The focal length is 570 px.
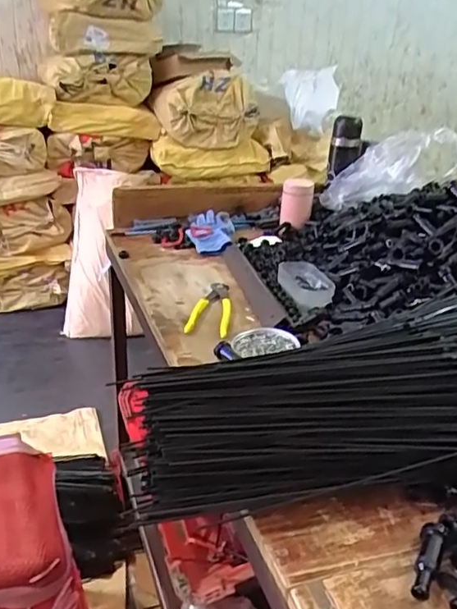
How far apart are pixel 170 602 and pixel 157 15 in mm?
2144

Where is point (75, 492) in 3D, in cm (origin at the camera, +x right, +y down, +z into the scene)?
(-36.2, 44.2, 132.0)

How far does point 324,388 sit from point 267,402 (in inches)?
2.27

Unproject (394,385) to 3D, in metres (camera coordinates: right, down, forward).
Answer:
(0.159, 0.078, 0.549)

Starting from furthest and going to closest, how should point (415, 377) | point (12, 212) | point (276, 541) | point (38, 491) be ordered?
1. point (12, 212)
2. point (38, 491)
3. point (415, 377)
4. point (276, 541)

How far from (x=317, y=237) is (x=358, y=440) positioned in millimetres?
624

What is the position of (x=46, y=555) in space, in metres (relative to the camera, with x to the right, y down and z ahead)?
(-0.249, 0.343, 0.763)

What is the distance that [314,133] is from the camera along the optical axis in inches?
85.04

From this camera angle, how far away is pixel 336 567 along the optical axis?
465 millimetres

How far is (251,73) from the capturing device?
8.909 ft

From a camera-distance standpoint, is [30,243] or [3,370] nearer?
[3,370]

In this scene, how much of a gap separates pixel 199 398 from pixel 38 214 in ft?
6.12

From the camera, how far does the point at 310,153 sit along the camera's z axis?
2.24 meters

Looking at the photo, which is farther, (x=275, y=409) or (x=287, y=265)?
(x=287, y=265)

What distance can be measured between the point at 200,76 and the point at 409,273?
1471 millimetres

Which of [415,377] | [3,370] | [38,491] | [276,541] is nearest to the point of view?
[276,541]

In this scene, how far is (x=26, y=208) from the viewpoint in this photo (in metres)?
2.17

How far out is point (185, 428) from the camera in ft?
1.66

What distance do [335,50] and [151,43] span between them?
90.0 centimetres

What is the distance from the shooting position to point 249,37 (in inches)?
98.98

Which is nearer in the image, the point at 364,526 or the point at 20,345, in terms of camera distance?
the point at 364,526

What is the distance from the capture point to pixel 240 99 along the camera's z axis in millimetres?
2118

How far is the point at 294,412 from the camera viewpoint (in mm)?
524
